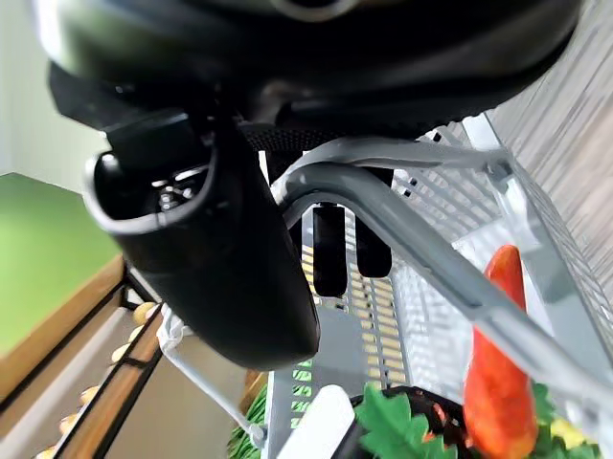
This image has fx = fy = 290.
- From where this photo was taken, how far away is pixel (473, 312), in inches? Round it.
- Around 3 inches.
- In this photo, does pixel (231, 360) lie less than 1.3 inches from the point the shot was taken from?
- No.
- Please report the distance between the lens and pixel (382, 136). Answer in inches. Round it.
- Around 3 inches.
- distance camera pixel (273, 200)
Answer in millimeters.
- Around 67 millimeters.
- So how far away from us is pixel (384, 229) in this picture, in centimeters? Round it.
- Around 8 centimeters.
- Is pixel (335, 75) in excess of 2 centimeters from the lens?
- Yes.
